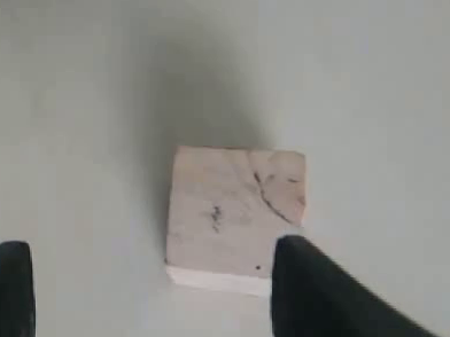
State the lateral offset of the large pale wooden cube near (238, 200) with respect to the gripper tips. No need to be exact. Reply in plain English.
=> Lining my fingers up with the large pale wooden cube near (238, 200) takes a sideways move of 3cm right.
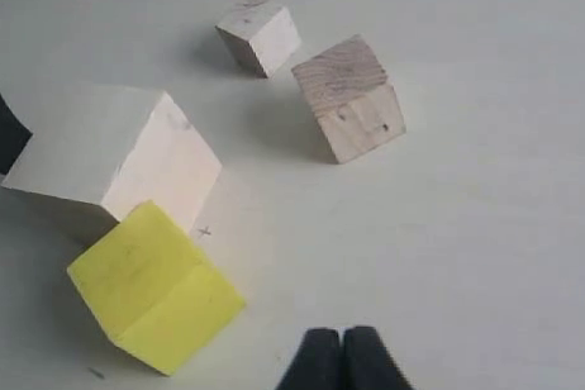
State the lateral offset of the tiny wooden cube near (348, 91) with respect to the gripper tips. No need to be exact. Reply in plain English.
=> Lining my fingers up with the tiny wooden cube near (348, 91) takes a sideways move of 1cm right.
